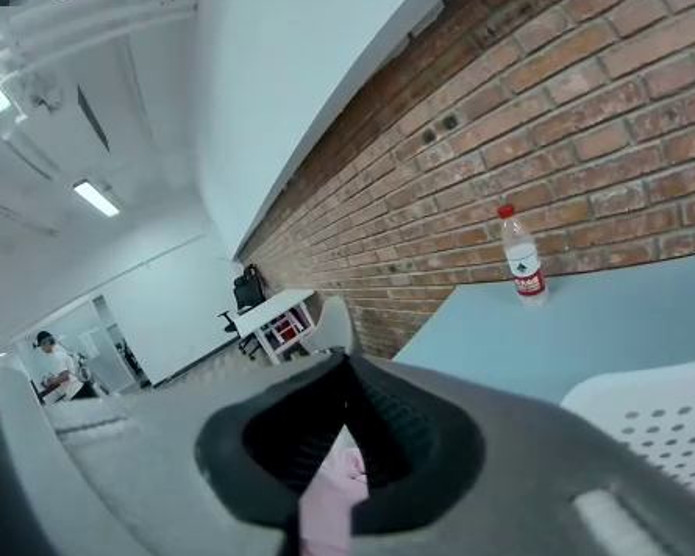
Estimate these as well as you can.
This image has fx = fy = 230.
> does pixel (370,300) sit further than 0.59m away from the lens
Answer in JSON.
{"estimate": true}
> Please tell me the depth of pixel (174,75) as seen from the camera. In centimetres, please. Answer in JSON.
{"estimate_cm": 137.9}
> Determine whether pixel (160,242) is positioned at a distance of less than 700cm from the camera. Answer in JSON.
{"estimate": true}
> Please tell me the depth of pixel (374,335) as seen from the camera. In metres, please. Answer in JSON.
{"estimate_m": 1.371}
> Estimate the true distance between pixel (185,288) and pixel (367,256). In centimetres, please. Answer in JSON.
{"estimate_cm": 383.7}
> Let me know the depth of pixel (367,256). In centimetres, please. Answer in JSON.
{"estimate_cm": 101.8}
